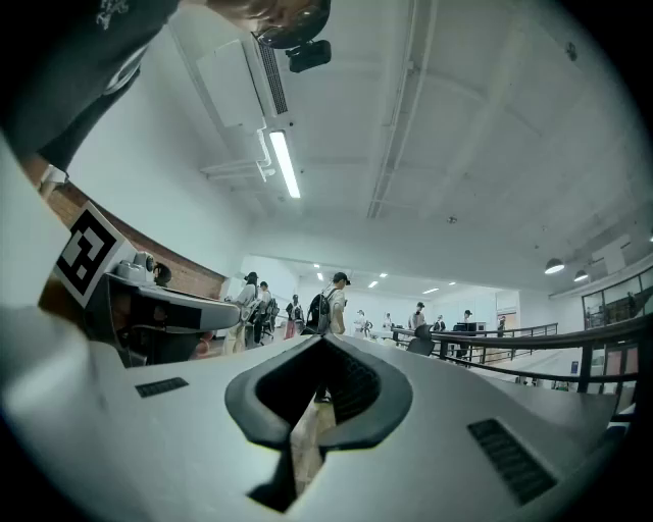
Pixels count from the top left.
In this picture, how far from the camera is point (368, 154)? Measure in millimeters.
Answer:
2107 millimeters
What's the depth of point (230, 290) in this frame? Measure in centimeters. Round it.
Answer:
320 centimeters
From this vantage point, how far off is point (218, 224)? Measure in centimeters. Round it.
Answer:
299 centimeters
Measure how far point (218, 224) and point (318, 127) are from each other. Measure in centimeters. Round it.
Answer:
279 centimeters
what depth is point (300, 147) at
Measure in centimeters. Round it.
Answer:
215 centimeters
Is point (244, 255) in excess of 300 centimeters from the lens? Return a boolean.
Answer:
true
